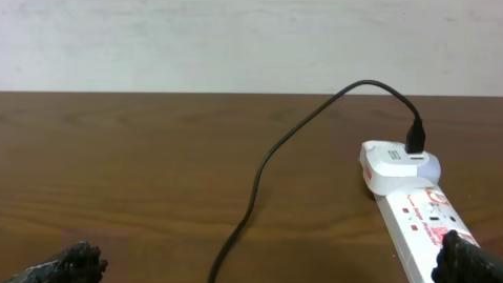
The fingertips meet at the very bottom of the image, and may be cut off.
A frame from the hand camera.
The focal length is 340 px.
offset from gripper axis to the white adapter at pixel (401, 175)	Right: 12.9 cm, down: 8.2 cm.
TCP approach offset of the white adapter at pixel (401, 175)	20.2 cm.
